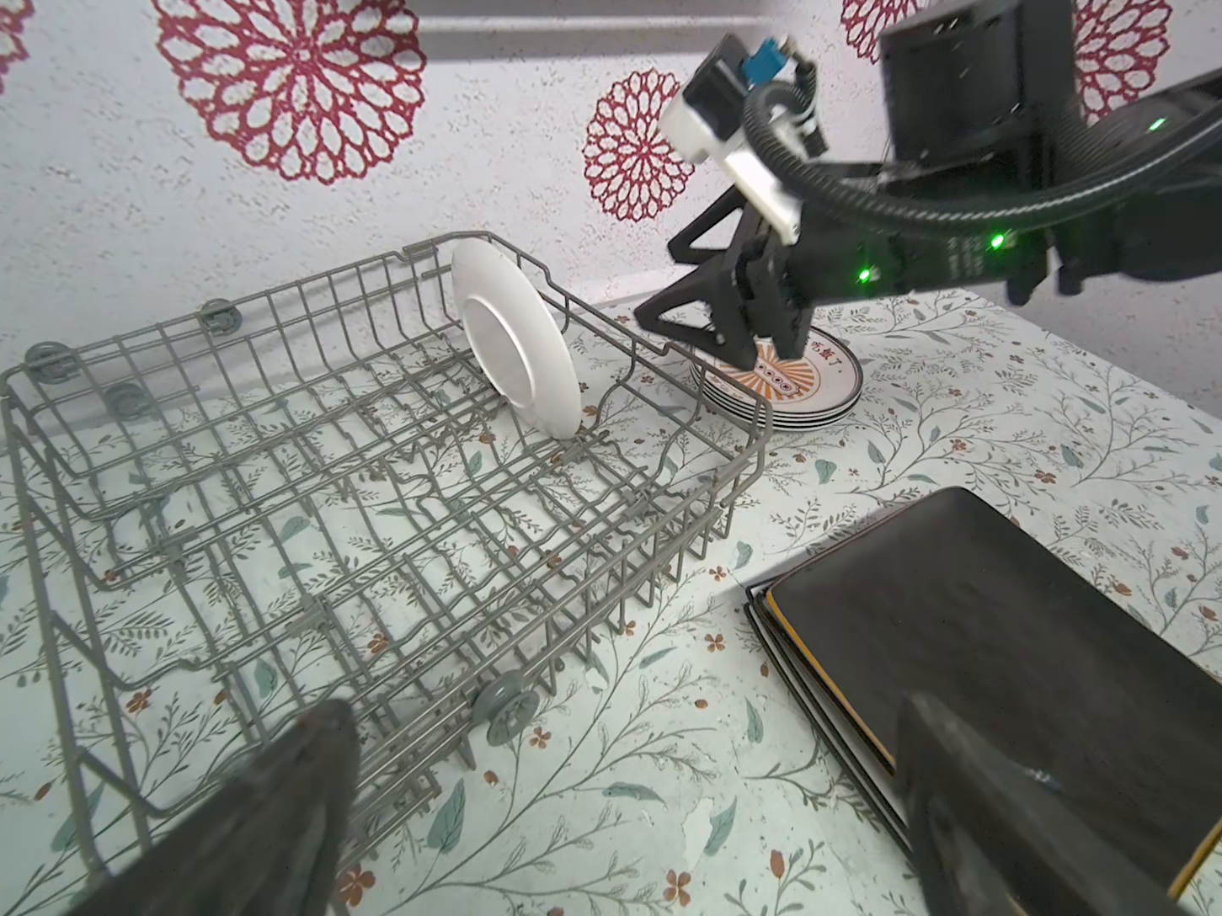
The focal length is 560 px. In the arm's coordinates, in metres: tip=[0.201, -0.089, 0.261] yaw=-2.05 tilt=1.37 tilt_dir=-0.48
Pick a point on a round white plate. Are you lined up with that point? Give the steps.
Round white plate: at (509, 328)
Going straight down, the gripper lands: below the picture
Offset right in the picture ≈ -0.088 m
Offset up in the picture ≈ 0.338 m
Picture right, in the arm's axes = (cos(yaw), sin(yaw)) = (cos(-2.05), sin(-2.05)) = (-0.461, -0.887)
Picture up, in the arm's axes = (-sin(yaw), cos(yaw)) = (0.887, -0.461)
Move = offset right × picture right + offset up × picture up = -0.088 × (-0.461, -0.887) + 0.338 × (0.887, -0.461) = (0.340, -0.078) m
Goal = tip + move = (0.201, -0.089) + (0.340, -0.078) = (0.541, -0.167) m
Length of the move = √(0.340² + (-0.078)²) = 0.349 m
Lined up (within 0.02 m)? 0.349 ≥ 0.02, so no
